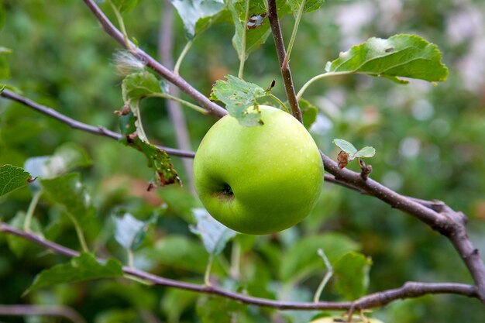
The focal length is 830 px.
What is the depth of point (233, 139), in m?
0.441
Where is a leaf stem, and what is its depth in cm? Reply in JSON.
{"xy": [180, 101], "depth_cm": 49.2}
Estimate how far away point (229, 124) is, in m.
0.450
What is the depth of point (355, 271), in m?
0.617
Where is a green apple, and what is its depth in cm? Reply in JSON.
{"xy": [259, 172], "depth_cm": 43.4}
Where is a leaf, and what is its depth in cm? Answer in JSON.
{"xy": [393, 59], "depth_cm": 48.9}
